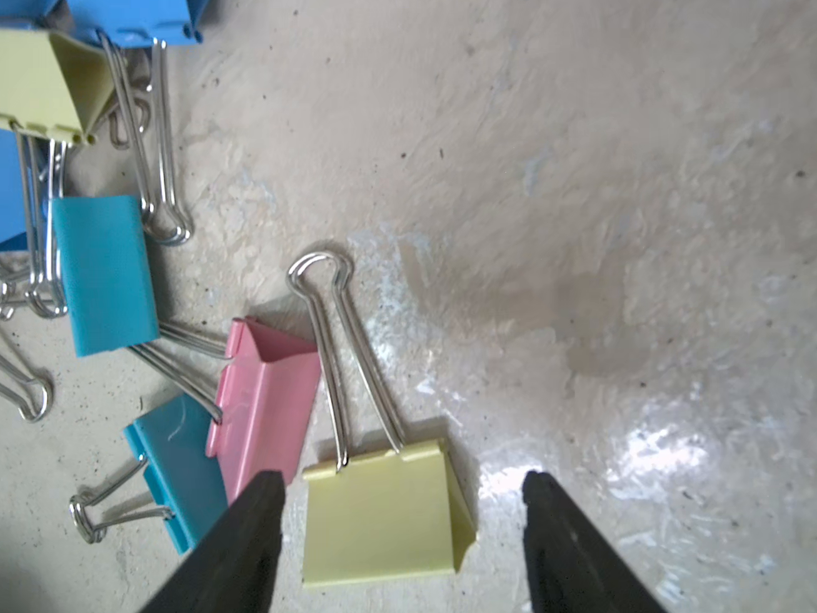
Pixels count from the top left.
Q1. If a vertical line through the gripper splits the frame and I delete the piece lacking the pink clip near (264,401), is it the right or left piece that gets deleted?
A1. Right

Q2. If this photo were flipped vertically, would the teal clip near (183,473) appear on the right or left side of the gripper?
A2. Left

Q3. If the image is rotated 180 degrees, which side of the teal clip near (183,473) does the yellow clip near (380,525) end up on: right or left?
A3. Left

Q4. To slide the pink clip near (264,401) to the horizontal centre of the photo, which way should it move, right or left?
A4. Right

